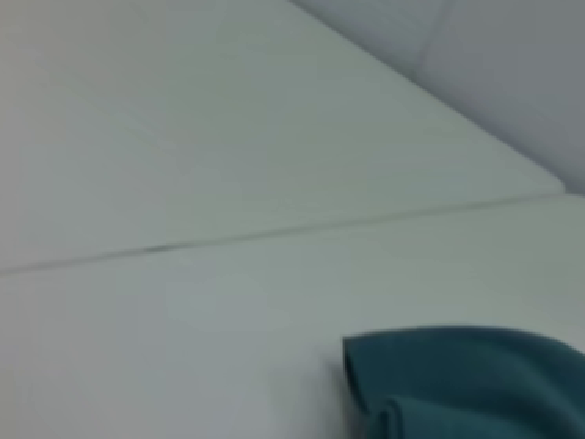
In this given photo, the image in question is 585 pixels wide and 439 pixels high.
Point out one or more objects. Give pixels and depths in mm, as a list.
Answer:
- tabletop (141, 242): 444 mm

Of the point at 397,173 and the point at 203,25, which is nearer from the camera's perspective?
the point at 397,173

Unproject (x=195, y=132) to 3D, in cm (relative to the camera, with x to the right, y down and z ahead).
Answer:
(-6.0, -5.4, 58.7)

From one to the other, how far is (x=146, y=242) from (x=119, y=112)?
5.73 inches

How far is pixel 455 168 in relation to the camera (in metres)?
0.737

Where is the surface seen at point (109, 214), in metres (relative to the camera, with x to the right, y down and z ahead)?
(-0.088, -0.003, 0.454)

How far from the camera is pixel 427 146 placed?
0.755 metres

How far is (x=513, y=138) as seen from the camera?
0.861m

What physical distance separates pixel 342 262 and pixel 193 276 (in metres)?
0.104

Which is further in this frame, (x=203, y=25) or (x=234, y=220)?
(x=203, y=25)

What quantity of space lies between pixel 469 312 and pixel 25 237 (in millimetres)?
244

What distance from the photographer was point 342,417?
15.20 inches

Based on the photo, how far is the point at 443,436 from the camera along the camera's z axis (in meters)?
0.311

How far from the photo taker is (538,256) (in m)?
0.642

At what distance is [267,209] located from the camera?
533mm

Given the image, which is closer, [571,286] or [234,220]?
[234,220]

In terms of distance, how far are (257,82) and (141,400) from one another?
1.350ft

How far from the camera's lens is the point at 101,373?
34.9cm
